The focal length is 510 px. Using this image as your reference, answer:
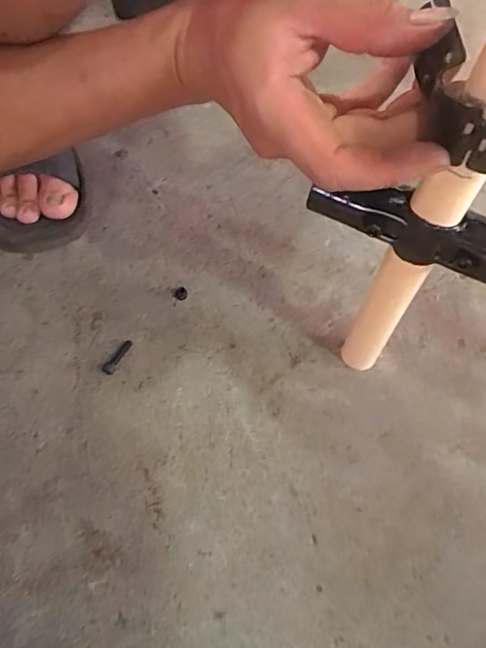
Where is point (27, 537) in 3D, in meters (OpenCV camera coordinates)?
(-0.145, 0.143, 0.347)

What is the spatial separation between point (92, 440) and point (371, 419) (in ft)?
0.683

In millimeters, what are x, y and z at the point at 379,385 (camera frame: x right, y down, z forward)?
(106, 47, 410)

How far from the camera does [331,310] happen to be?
17.17 inches

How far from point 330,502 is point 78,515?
174mm

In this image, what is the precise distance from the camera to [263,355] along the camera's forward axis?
16.28 inches

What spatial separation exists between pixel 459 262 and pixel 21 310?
33.1 cm

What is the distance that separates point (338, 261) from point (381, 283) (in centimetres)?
14.0

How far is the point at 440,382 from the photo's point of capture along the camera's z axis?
414 mm

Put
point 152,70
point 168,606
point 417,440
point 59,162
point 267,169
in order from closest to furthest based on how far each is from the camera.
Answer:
1. point 152,70
2. point 168,606
3. point 417,440
4. point 59,162
5. point 267,169

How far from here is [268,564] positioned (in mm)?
350

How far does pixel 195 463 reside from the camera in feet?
1.223

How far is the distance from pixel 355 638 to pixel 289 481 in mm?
99

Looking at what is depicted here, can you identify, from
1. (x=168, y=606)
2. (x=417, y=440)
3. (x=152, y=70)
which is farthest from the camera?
(x=417, y=440)

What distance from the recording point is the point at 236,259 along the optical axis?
0.452m

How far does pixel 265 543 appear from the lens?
0.355m

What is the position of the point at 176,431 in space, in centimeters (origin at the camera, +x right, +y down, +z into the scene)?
(-5.0, 7.9, 38.3)

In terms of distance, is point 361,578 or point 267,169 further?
point 267,169

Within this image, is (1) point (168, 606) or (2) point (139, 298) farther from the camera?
(2) point (139, 298)

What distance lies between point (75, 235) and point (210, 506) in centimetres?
25.5

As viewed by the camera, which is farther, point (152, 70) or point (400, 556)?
point (400, 556)

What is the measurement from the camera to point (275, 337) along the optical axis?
422 millimetres

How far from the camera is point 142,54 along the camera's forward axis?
10.69 inches
